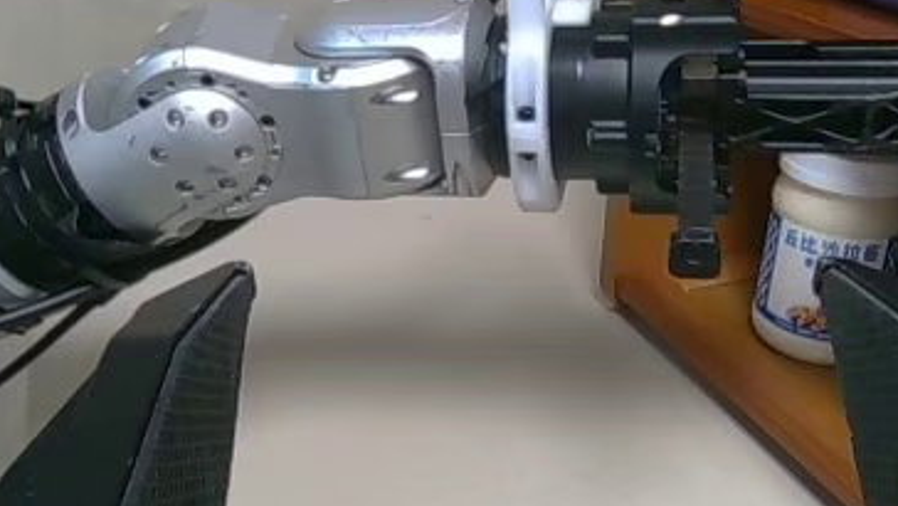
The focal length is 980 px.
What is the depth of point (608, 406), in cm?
40.0
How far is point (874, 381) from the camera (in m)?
0.096
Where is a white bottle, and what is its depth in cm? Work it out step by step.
Position in the image: (842, 208)
Endpoints: (766, 241), (897, 265)
Size in the image = sqrt((897 - 766)^2 + (265 - 241)^2) = 133 px
True size ≈ 4.8 cm
Distance from the camera = focal length * true size / size in the image = 980 * 4.8 / 133 = 35.4 cm
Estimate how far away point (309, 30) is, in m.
0.266
